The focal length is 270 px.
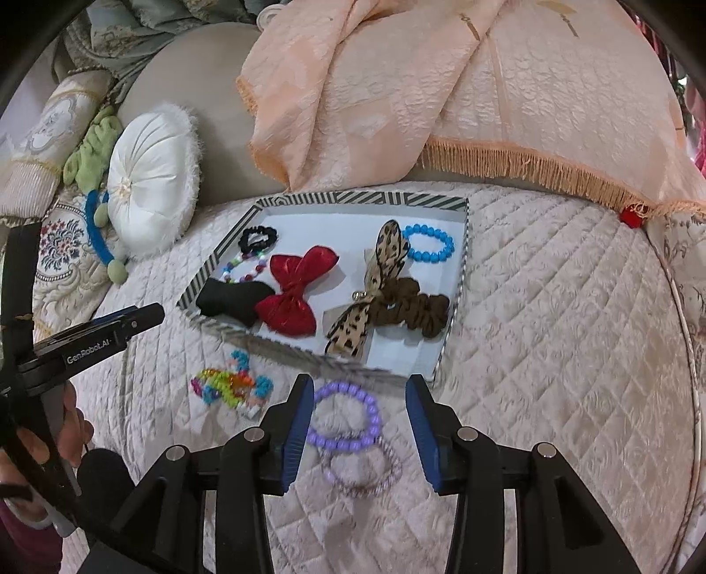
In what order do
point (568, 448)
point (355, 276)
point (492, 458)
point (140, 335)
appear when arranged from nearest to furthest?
1. point (492, 458)
2. point (568, 448)
3. point (355, 276)
4. point (140, 335)

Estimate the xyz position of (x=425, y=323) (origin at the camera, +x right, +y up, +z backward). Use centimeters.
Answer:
(5.9, -0.8, -22.4)

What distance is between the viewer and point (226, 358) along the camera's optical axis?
0.282 meters

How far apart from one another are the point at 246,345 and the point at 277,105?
1.228 ft

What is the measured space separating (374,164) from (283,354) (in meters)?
0.312

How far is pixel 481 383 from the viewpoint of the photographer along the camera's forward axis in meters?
0.203

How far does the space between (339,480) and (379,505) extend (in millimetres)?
38

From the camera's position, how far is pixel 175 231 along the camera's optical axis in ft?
1.563

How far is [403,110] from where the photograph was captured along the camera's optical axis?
0.961 ft

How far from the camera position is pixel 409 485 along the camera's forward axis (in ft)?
0.557

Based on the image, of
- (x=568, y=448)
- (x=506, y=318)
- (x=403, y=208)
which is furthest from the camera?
(x=403, y=208)

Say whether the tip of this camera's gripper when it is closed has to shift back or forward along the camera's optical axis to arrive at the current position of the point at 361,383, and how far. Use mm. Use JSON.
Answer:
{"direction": "forward", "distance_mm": 99}

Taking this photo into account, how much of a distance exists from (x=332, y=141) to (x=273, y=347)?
347 millimetres

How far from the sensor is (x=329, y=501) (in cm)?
17.3

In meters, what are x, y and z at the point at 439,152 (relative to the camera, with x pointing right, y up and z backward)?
(0.123, 0.235, -0.334)

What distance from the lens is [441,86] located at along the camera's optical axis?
0.807 feet

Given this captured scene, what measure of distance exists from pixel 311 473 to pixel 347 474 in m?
0.030

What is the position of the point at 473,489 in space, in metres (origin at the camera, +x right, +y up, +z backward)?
(0.030, -0.044, -0.053)

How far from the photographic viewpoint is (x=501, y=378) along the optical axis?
200 mm

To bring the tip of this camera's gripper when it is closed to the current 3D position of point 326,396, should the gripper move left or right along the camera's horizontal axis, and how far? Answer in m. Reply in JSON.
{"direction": "left", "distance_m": 0.026}

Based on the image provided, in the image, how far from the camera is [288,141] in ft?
1.280

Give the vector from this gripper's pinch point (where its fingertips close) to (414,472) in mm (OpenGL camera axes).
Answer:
(43, -82, -46)

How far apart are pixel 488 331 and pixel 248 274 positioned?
0.294 meters

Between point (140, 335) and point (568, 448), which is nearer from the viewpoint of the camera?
point (568, 448)

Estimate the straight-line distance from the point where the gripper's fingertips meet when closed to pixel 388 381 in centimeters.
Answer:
8.9

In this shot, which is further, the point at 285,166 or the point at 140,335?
the point at 285,166

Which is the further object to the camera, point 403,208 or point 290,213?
point 290,213
